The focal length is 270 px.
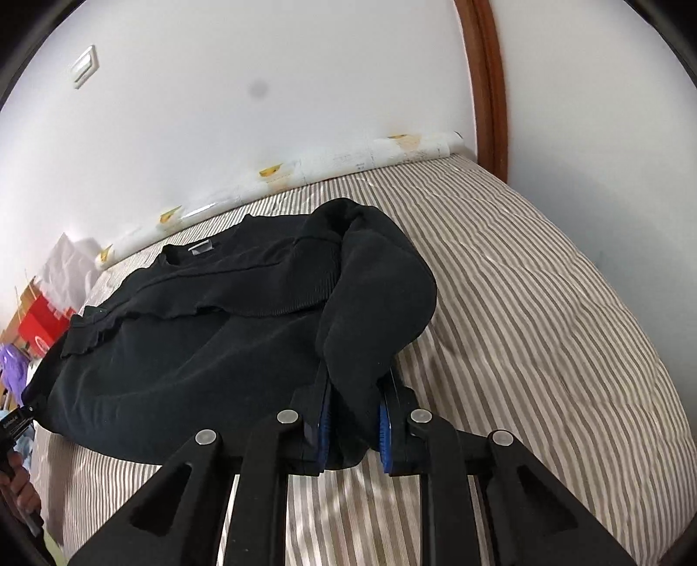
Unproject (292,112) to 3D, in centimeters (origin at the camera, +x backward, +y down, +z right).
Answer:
(-42.6, -36.4, -11.8)

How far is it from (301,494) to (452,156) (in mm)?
570

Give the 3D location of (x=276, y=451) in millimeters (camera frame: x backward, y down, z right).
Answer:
(-60, 41, -20)

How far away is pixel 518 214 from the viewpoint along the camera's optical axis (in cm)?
28.5

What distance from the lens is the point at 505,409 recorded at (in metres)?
0.136

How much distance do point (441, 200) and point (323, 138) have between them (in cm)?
29.4

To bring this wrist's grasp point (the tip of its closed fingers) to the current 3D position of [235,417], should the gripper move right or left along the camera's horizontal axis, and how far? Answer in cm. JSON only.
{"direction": "left", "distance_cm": 7.0}

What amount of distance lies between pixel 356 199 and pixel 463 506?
1.265ft

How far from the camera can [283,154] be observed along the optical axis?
1.570 feet

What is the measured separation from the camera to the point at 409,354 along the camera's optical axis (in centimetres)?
18.5

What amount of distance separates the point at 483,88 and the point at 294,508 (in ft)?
2.321

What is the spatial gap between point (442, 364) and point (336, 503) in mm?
114

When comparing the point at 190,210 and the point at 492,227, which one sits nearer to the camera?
the point at 492,227

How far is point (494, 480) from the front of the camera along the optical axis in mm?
51

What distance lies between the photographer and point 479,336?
0.590ft

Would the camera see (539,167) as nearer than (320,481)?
No

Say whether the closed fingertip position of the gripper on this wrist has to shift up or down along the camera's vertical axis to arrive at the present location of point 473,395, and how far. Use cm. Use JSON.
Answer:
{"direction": "down", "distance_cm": 2.6}

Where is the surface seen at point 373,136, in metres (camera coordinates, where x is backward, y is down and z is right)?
(-0.483, -0.332, 0.044)

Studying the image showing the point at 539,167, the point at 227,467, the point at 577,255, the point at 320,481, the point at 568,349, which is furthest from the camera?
the point at 539,167

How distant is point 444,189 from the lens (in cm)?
36.0

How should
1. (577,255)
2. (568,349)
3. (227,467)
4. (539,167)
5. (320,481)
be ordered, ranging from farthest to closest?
(539,167), (577,255), (568,349), (320,481), (227,467)

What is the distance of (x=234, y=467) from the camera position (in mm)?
61

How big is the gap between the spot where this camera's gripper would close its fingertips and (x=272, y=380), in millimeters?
53

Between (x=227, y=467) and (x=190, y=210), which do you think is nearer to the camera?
(x=227, y=467)

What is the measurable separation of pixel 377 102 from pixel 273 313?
0.487 meters

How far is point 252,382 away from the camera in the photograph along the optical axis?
14.7 cm

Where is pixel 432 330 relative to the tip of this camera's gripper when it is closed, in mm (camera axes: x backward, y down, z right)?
(-66, -11, 60)
